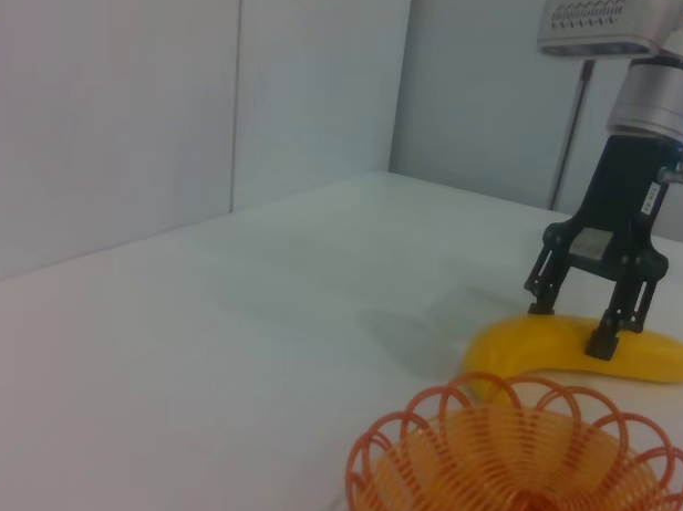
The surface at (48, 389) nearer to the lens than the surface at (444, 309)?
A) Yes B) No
A)
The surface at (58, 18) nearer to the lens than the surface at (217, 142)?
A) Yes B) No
A)
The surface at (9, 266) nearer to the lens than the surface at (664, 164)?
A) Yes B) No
B)
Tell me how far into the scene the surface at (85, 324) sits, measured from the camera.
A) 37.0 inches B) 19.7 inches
B)
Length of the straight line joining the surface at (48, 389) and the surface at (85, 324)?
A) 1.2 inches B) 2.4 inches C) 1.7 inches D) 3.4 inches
D)
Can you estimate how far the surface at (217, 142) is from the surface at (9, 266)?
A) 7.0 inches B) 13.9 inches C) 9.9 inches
C)
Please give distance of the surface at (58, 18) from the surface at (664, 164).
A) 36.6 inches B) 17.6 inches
B)
